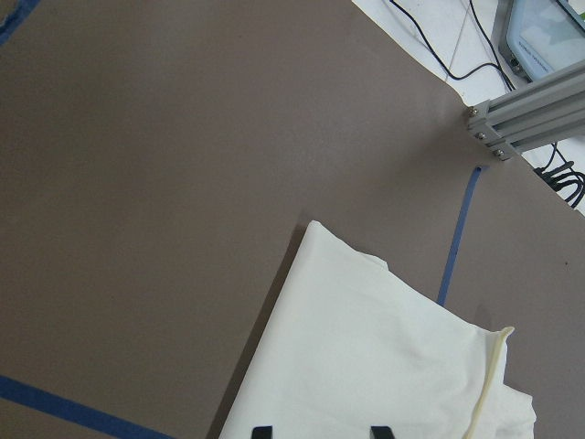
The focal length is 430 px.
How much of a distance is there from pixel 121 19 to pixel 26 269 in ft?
0.58

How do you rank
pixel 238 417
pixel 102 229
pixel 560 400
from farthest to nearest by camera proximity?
pixel 560 400
pixel 238 417
pixel 102 229

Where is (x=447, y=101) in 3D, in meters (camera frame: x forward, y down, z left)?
(0.456, -0.129, -0.166)

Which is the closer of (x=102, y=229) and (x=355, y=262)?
(x=102, y=229)

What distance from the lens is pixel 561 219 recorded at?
1.759 ft

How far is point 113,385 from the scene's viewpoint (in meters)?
0.25

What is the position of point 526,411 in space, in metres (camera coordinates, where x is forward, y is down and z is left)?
(0.442, 0.198, -0.244)

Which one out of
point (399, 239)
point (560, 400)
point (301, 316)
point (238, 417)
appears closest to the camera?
point (238, 417)

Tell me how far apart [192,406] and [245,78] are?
0.24 m

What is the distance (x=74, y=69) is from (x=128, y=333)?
0.17 meters

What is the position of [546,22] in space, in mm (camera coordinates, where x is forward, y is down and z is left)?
(763, -360, -457)

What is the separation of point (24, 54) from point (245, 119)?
148 mm

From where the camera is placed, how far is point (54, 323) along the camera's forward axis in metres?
0.24

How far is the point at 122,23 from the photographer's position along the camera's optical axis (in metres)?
0.29

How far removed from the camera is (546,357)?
47.5cm

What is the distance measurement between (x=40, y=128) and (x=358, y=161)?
0.25m

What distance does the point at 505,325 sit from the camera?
0.45m

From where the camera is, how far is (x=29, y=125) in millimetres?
255

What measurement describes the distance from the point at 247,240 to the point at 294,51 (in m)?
0.17

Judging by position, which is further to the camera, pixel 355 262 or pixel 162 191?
pixel 355 262

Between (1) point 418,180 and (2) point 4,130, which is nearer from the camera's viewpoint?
(2) point 4,130

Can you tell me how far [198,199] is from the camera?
0.988ft

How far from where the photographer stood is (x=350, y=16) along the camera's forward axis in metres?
0.40
